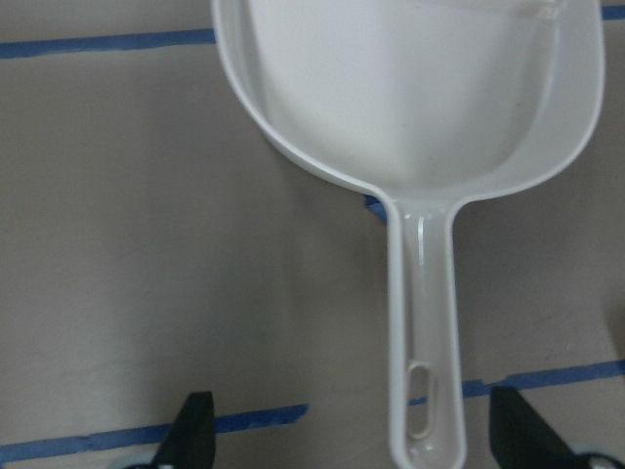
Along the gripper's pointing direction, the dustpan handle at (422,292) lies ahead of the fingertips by 5.5cm.
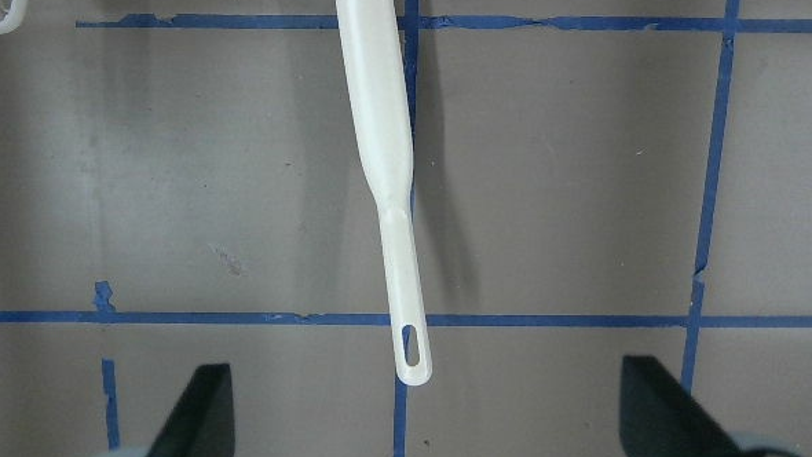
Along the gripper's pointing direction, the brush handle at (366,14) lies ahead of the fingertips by 29.0cm.
